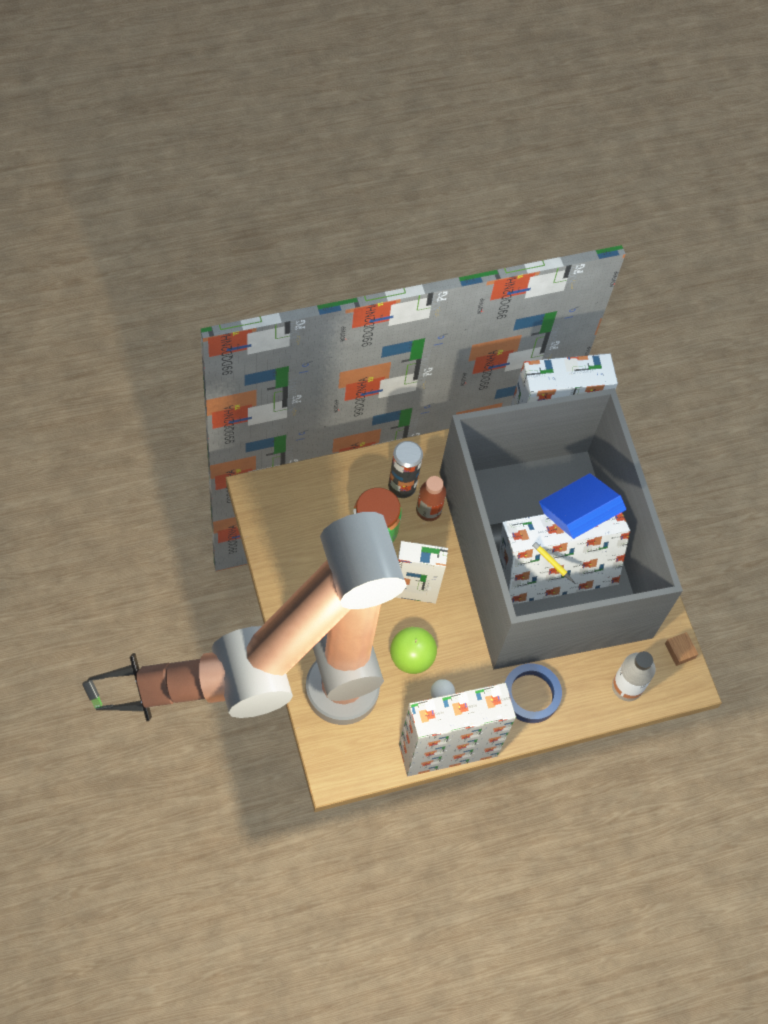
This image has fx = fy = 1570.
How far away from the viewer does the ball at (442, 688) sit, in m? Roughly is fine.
2.7 metres
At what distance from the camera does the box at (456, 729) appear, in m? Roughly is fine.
2.5 metres
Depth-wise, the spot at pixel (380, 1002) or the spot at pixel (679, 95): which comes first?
The spot at pixel (380, 1002)
